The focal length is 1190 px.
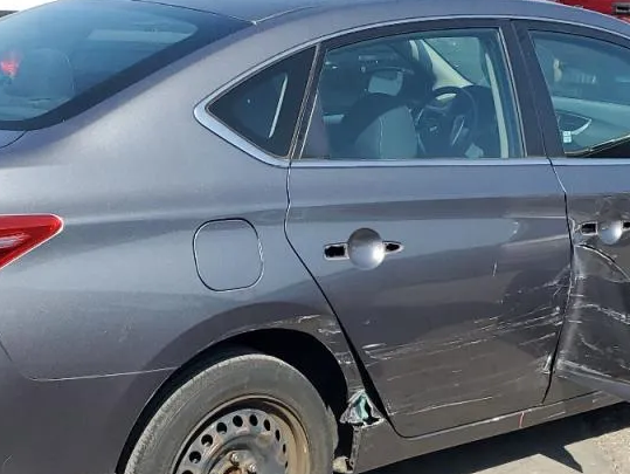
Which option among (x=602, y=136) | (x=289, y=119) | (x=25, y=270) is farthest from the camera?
(x=602, y=136)

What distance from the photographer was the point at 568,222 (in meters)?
4.07

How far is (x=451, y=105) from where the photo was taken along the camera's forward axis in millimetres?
3979

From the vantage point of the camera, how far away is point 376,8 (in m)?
3.87

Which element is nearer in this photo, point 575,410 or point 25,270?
point 25,270

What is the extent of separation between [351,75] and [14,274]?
4.29 feet

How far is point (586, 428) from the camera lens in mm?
5061

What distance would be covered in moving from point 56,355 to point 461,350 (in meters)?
1.42

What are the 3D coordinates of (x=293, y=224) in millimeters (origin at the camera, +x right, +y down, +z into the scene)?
(-60, -36, 3370)

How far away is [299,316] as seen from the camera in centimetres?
336

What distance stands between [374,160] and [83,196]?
39.5 inches

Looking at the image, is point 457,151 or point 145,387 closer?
point 145,387

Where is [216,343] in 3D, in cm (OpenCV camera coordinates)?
(-27, 29, 326)

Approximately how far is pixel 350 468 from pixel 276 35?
1379 millimetres

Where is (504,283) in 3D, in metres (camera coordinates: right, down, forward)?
(0.61, 0.15, 3.88)

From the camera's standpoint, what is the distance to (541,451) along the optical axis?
15.7 ft

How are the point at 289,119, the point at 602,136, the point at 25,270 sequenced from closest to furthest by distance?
the point at 25,270, the point at 289,119, the point at 602,136

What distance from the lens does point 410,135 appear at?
3817mm

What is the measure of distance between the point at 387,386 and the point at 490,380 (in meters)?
0.46

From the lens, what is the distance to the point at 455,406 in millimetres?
3904

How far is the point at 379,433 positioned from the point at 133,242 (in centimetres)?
113

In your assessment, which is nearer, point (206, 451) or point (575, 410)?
point (206, 451)

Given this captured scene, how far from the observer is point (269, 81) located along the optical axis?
3493 mm
